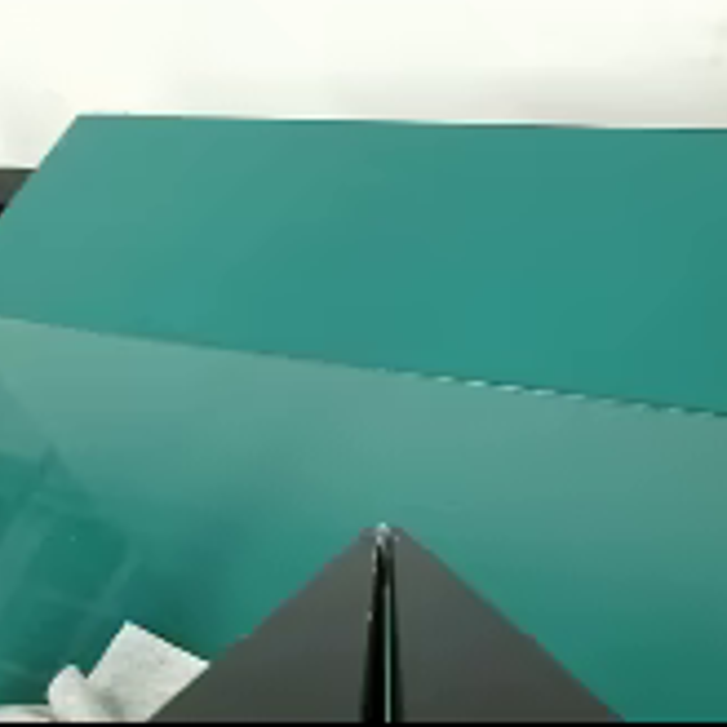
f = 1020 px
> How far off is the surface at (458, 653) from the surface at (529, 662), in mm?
Around 8 millimetres
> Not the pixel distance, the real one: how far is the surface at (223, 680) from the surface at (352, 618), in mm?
Around 23 millimetres
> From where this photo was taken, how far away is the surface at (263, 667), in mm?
Around 114 millimetres
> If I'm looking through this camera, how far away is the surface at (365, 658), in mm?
Around 128 millimetres
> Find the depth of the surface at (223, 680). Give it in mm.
Around 110 millimetres
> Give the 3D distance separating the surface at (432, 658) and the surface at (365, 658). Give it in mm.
Around 15 millimetres
